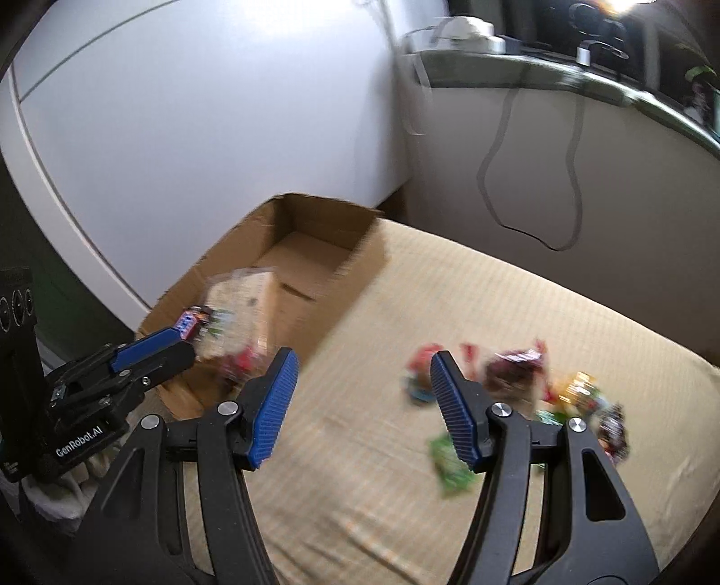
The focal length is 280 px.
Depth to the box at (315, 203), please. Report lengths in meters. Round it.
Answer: about 0.32 m
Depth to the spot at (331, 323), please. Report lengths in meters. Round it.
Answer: about 0.25 m
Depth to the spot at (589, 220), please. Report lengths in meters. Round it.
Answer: about 0.40 m
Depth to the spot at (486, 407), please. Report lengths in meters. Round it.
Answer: about 0.08 m
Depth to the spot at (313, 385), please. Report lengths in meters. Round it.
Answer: about 0.23 m
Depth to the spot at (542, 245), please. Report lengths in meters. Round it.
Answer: about 0.51 m
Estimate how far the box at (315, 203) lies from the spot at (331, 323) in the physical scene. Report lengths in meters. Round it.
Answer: about 0.15 m
